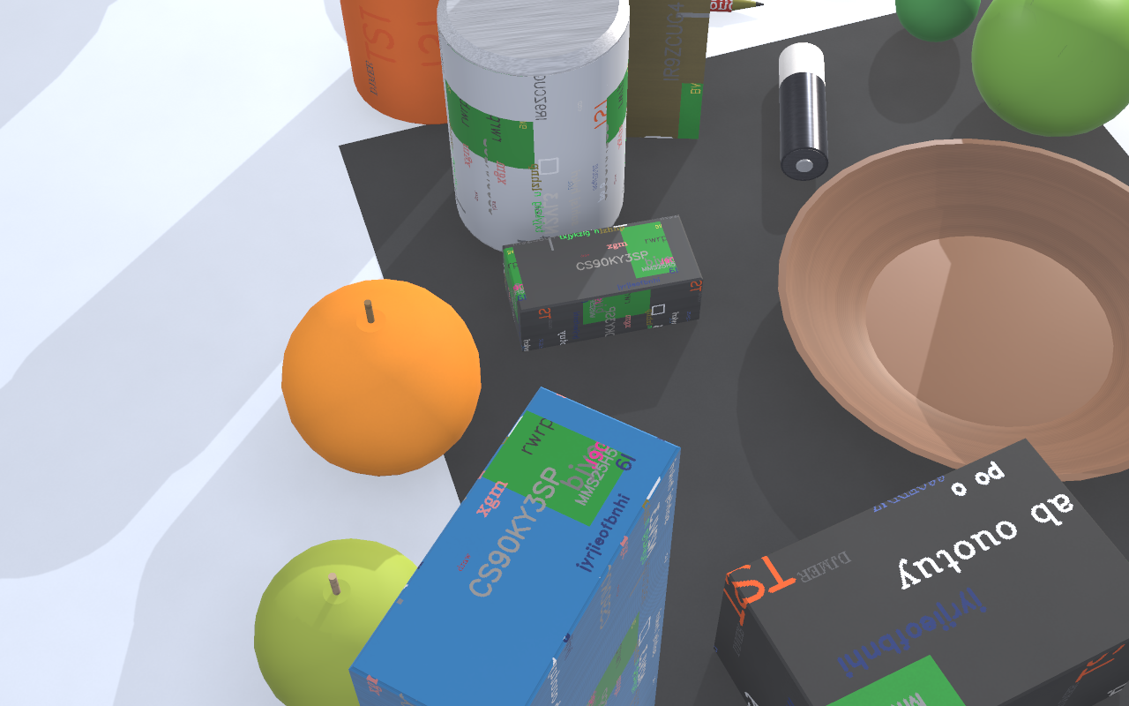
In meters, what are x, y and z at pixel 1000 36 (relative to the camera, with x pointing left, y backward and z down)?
(-0.189, -0.600, -0.137)

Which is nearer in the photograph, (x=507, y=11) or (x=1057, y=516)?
(x=1057, y=516)

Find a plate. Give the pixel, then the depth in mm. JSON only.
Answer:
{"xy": [969, 302], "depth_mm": 572}

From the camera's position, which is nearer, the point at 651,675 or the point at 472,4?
the point at 651,675

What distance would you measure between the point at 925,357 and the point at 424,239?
217 millimetres

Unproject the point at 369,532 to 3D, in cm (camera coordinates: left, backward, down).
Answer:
(7.3, -51.4, 6.7)

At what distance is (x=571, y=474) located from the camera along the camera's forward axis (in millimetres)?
330

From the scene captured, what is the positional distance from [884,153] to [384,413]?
25.5cm

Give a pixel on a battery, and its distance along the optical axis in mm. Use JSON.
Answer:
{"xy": [803, 112], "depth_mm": 617}

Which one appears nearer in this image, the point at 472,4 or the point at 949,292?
the point at 472,4

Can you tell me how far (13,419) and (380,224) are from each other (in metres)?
0.171

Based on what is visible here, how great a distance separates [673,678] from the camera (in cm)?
47.7

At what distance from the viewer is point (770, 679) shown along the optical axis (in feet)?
1.435

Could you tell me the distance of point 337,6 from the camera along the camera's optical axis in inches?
27.50

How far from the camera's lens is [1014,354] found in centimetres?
55.5

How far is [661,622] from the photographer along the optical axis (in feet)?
1.334

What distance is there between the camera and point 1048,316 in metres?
0.567

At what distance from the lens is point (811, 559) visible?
44.2 centimetres

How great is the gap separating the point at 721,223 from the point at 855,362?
96mm
